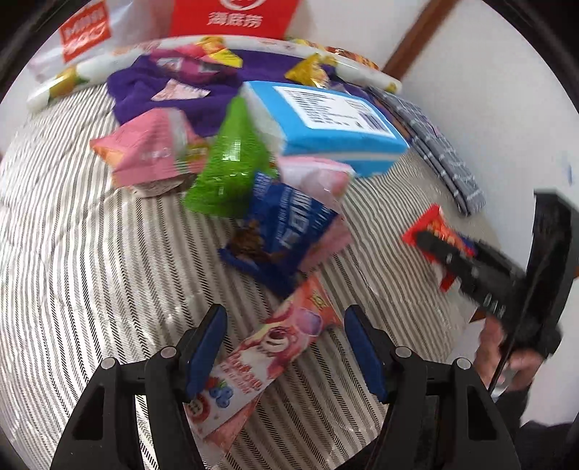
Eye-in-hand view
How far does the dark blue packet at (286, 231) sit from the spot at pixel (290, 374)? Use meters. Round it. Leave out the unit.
0.08

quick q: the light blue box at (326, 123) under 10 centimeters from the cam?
no

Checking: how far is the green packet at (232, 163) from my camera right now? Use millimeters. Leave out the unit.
119

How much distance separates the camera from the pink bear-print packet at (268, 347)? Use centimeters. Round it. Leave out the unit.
11

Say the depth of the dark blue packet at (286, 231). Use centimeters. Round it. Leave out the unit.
12

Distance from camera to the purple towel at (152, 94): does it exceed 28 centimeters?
no

